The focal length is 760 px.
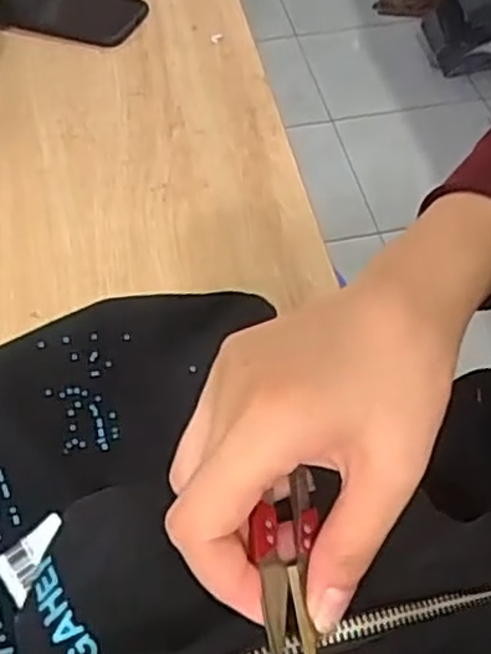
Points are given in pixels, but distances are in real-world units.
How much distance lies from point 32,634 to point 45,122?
417mm

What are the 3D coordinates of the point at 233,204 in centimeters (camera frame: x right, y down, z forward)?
(-0.9, -9.3, 56.1)

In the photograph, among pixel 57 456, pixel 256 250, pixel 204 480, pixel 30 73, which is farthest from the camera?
pixel 30 73

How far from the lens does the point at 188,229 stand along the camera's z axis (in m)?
0.550

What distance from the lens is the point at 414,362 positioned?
0.248 metres

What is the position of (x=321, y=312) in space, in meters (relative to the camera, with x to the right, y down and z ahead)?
(0.026, -0.006, 0.259)

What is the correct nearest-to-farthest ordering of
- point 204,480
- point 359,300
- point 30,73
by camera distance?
point 204,480 → point 359,300 → point 30,73

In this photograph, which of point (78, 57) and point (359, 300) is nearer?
point (359, 300)

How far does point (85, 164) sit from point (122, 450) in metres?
0.255

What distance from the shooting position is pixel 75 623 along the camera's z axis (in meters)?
0.348

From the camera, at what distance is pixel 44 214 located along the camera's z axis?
1.876 ft

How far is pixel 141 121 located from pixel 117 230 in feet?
0.424

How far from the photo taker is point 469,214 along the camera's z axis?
29.1cm

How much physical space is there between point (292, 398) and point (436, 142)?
1.689 metres

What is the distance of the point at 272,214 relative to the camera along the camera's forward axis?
21.60 inches

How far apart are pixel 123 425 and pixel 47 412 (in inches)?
1.68

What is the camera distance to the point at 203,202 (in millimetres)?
568

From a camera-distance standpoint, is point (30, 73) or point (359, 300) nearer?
point (359, 300)

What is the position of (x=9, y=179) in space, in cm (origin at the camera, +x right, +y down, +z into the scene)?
(-18.3, -11.6, 59.2)

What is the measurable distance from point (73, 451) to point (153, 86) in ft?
1.187

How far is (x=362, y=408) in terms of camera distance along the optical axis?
23.8 cm

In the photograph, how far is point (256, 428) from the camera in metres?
0.234
